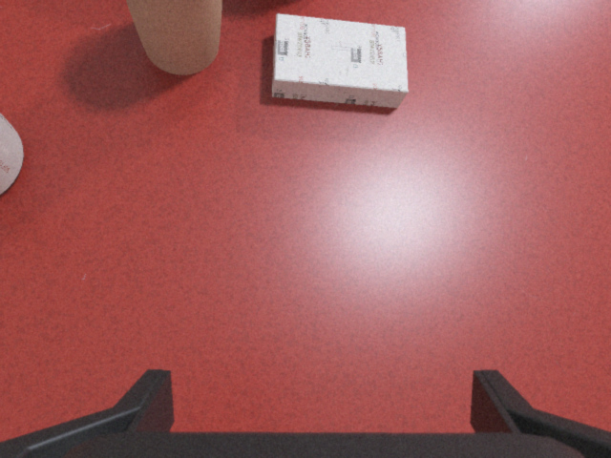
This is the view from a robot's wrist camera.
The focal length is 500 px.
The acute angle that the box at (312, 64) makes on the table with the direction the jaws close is 1 deg.
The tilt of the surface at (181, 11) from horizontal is 89 deg.
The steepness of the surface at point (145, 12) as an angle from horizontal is 89 deg.
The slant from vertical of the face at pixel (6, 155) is 0 deg.
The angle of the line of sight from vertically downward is 18 deg.
